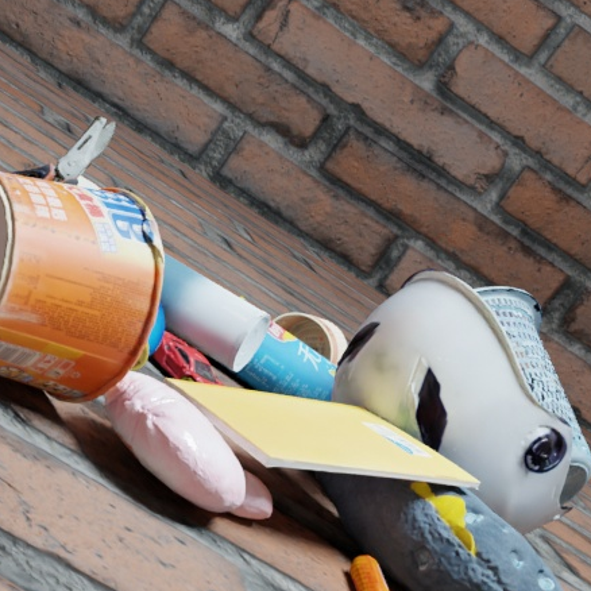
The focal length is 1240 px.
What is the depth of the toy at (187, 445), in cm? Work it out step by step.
Edge pixels: (122, 378), (264, 520)
Real size ~ 13.7 cm
Size in pixels = sqrt((264 - 122)**2 + (520 - 378)**2) = 201 px
Depth = focal length * real size / size in pixels = 1240 * 13.7 / 201 = 84.5 cm
